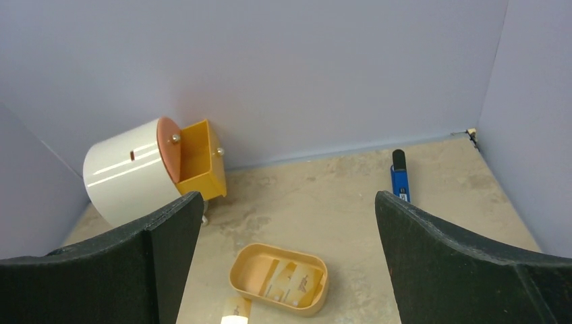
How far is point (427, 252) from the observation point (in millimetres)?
93

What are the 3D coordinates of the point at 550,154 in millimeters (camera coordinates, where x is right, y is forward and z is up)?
(441, 493, 22)

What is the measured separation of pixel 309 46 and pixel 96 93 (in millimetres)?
545

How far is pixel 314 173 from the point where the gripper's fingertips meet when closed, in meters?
0.620

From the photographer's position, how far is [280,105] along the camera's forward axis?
73.1 cm

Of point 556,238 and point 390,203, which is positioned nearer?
point 390,203

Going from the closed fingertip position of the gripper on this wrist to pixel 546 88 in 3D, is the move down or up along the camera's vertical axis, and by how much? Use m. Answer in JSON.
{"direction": "up", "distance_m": 0.147}

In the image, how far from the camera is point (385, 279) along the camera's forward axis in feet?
1.743

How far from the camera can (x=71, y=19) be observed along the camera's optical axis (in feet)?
2.002

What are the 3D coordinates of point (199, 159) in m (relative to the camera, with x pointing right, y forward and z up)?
(-0.230, 0.737, 0.018)

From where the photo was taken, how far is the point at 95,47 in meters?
0.649

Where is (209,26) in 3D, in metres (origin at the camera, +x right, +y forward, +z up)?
(-0.172, 0.609, 0.293)

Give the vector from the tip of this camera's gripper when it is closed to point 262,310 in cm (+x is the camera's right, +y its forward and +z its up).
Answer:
(-5.3, 39.6, -25.2)

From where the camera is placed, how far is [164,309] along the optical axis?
10.5 cm

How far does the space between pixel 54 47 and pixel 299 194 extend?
2.142 ft

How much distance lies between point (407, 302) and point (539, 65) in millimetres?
586

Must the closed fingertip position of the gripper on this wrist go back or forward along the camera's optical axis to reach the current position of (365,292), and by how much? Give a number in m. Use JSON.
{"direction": "forward", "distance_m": 0.374}

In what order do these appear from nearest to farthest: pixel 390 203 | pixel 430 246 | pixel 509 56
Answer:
pixel 430 246
pixel 390 203
pixel 509 56

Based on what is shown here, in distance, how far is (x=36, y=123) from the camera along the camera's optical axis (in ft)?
2.633

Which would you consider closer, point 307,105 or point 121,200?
point 121,200

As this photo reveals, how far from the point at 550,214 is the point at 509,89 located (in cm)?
25.6

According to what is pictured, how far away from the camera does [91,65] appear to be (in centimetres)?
67.8

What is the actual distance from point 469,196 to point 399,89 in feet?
0.932

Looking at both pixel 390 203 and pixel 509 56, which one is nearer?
pixel 390 203

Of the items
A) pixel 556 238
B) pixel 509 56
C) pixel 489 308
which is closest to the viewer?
pixel 489 308

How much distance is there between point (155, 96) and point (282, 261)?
50.6 centimetres

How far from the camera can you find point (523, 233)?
0.529 m
